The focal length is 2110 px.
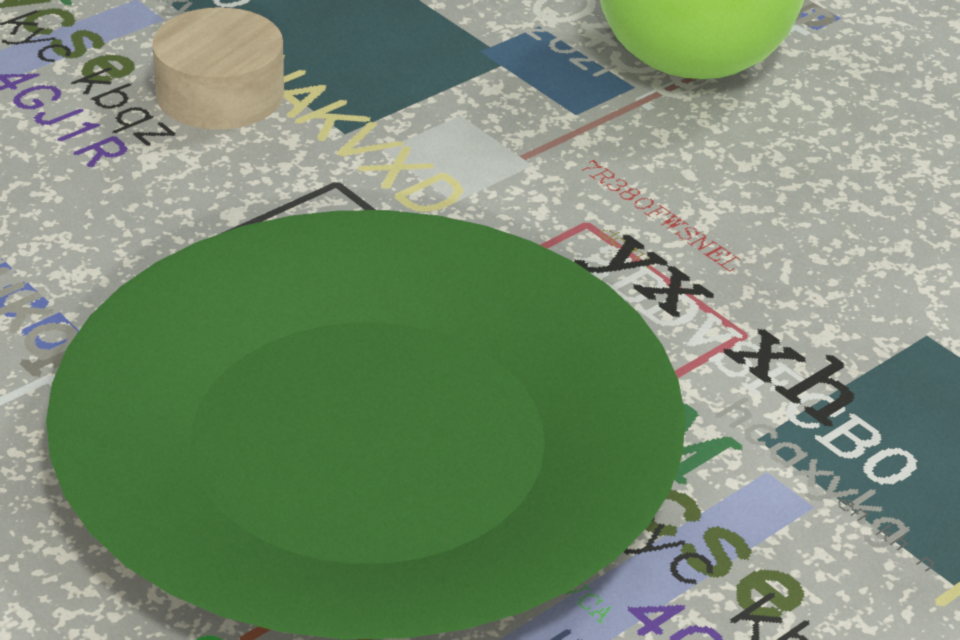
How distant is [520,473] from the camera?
0.565 meters

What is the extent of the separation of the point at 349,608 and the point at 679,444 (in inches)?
4.04

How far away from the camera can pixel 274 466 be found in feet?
1.847

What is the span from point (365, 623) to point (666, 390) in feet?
0.384

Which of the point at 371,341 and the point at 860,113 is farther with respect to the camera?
the point at 860,113

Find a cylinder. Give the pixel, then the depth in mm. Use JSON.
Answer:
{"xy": [218, 68], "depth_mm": 680}

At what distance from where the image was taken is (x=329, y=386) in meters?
0.589

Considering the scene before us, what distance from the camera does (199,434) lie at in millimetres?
571

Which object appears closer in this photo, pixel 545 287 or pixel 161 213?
pixel 545 287

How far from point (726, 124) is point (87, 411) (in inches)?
9.90

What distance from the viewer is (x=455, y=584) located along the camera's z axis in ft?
1.713

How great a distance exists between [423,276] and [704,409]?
0.300ft

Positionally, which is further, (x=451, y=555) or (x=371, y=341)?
(x=371, y=341)

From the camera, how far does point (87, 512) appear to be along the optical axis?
0.529 metres

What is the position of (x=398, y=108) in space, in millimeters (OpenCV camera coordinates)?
(-27, -71, 703)

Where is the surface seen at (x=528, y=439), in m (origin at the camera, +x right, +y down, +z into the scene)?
(0.013, 0.033, 0.575)

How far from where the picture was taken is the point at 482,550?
1.764 feet

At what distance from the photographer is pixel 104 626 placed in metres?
0.523
